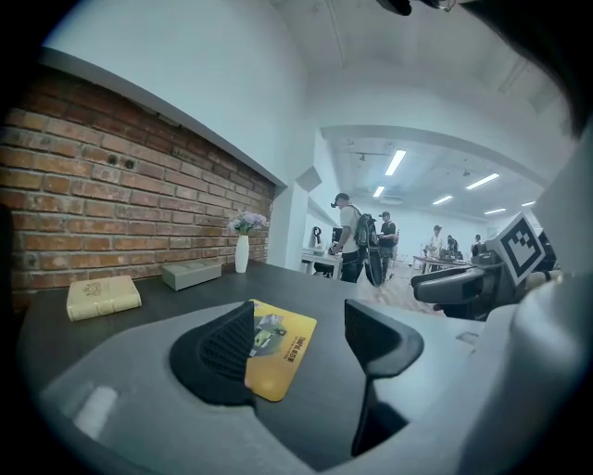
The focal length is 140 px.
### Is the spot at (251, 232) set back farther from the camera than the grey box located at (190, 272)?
yep

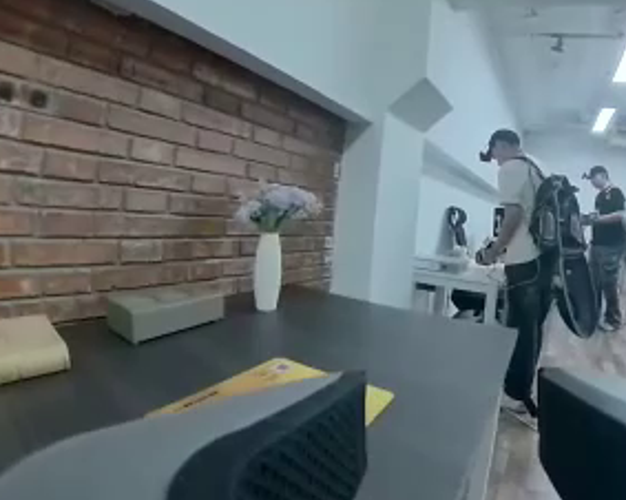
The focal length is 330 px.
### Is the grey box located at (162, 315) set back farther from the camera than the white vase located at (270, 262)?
nope

